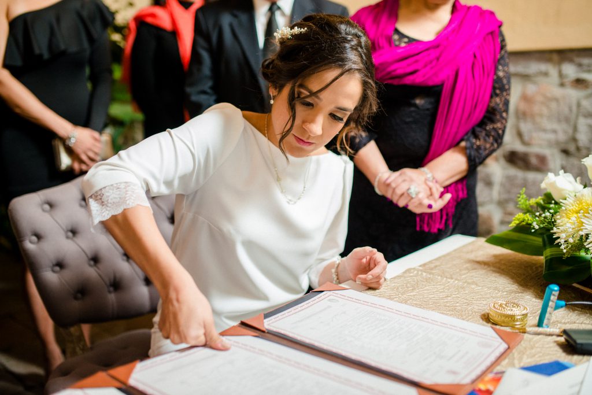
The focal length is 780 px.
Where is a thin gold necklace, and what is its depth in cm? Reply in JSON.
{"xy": [277, 173], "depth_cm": 146.8}
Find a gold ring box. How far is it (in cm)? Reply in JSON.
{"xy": [509, 313], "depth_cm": 117.6}
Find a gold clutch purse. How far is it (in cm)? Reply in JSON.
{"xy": [68, 152], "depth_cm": 212.9}
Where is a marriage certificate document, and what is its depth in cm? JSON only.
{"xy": [391, 336], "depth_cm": 109.6}
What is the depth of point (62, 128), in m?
2.101
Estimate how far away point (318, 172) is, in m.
1.526
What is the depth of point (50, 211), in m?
1.530
